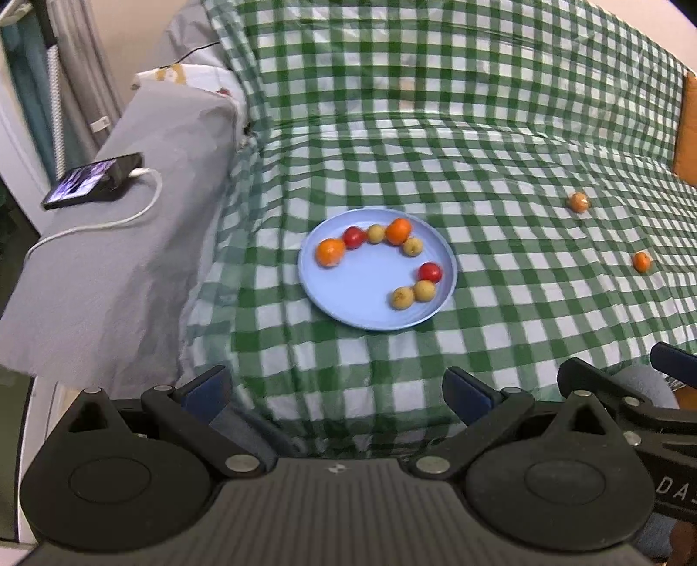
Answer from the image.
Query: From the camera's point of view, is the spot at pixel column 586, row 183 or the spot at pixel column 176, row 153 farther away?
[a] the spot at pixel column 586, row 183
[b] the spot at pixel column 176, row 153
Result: a
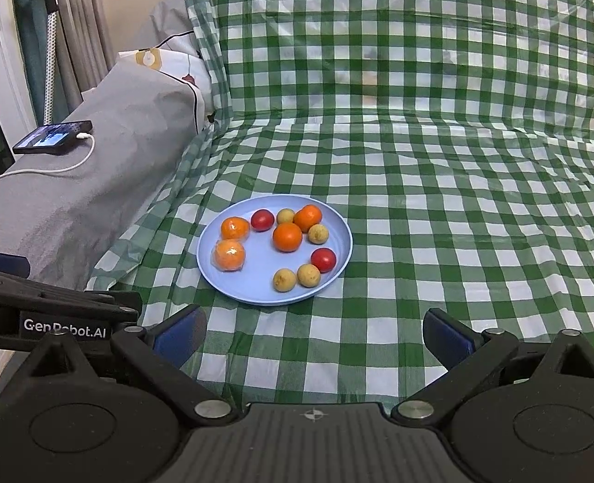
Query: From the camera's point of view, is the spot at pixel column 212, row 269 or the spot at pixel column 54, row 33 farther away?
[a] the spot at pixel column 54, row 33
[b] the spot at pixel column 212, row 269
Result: a
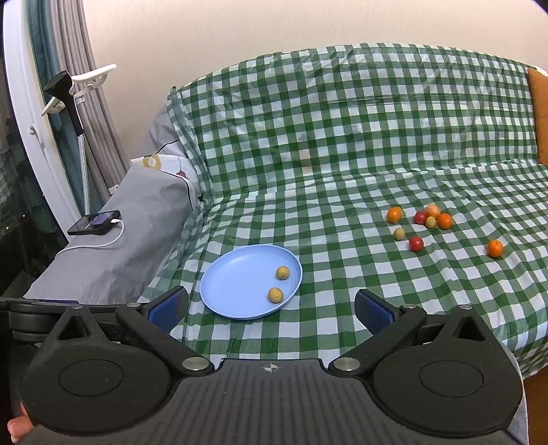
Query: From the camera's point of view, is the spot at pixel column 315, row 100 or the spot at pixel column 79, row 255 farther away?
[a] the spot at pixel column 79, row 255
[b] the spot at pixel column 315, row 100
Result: b
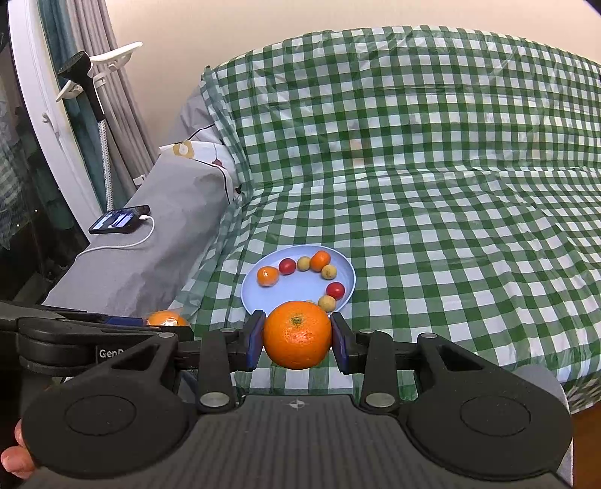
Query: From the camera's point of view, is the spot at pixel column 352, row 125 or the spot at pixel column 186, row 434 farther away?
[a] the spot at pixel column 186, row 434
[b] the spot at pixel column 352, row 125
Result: b
